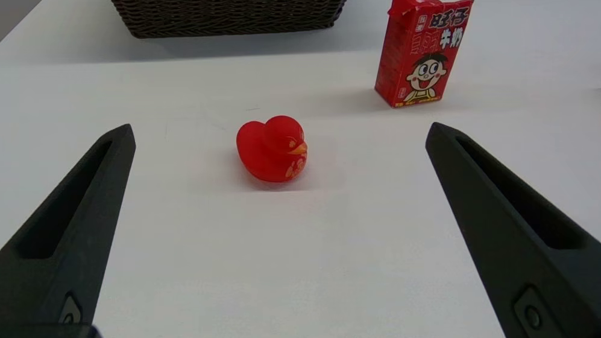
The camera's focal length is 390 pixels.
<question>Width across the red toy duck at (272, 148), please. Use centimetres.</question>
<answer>4.4</answer>
